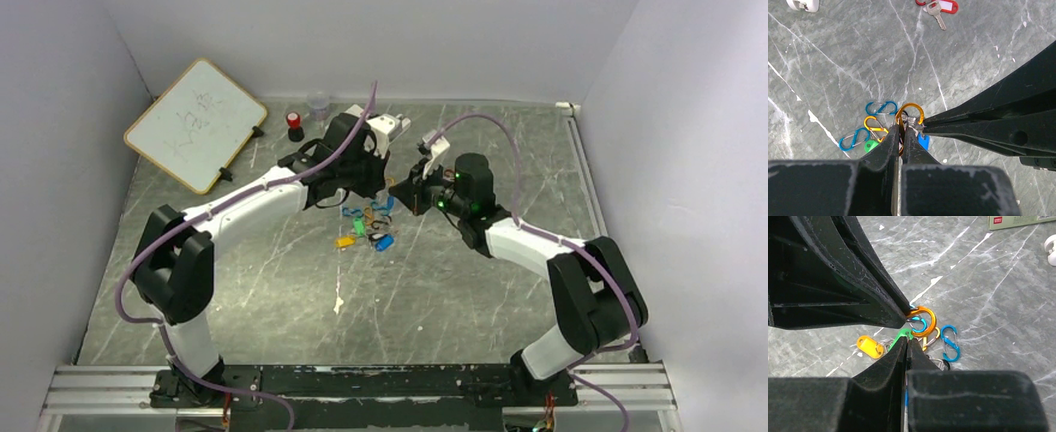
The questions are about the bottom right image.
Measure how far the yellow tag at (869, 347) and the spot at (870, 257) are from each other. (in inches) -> approximately 8 inches
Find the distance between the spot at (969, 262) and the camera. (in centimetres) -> approximately 33 centimetres
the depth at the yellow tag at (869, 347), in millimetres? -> approximately 312 millimetres
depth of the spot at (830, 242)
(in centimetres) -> approximately 9 centimetres
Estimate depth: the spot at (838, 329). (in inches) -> approximately 14 inches
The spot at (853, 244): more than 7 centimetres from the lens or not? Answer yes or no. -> yes
